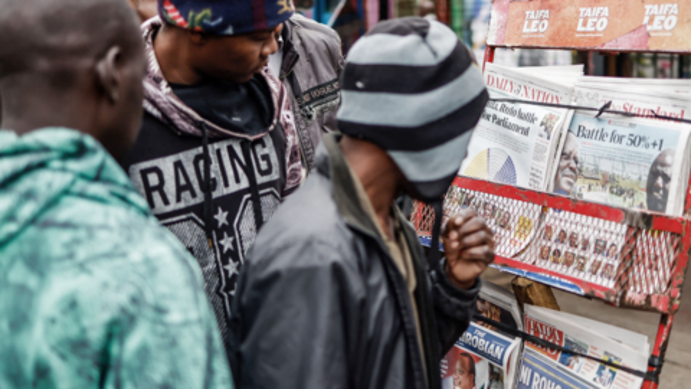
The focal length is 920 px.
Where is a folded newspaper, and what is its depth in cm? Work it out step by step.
Position in the image: (517, 130)
Edges: (500, 182), (536, 77)
Size in pixels = √((536 − 500)² + (182 − 77)²) = 111 px
Actual size ≈ 24.3 cm
Depth = focal length × actual size ÷ size in pixels = 920 × 24.3 ÷ 111 = 201.4 cm
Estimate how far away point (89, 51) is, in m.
1.303
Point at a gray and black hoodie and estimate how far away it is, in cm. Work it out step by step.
Position in the image: (222, 156)
Edges: (156, 18), (225, 337)
Size in pixels = √((225 − 156)² + (337 − 18)²) = 326 px
Actual size ≈ 64.9 cm
Depth = focal length × actual size ÷ size in pixels = 920 × 64.9 ÷ 326 = 183.2 cm
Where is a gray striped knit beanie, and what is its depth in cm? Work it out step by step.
Position in the image: (413, 100)
Edges: (389, 20), (442, 193)
Size in pixels = √((442 − 389)² + (193 − 20)²) = 181 px
Actual size ≈ 29.7 cm
Depth = focal length × actual size ÷ size in pixels = 920 × 29.7 ÷ 181 = 151.0 cm
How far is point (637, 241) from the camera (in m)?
1.763
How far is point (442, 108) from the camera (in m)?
1.510
